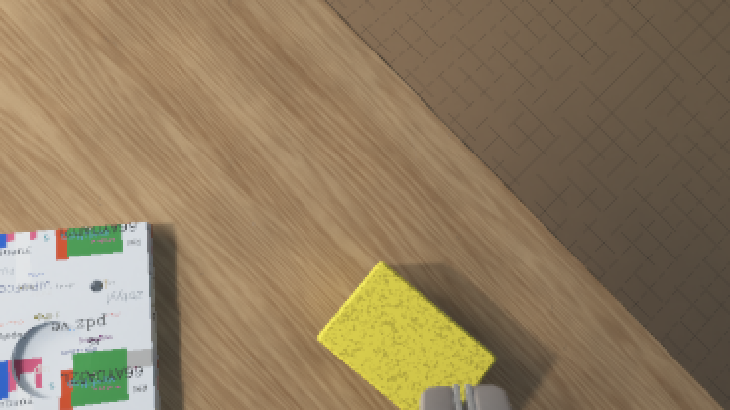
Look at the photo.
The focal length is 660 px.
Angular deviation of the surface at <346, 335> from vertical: 90 degrees
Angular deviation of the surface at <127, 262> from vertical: 90 degrees
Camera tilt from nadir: 11 degrees
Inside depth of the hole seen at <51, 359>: 0.2 inches
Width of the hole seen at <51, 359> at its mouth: 1.9 inches
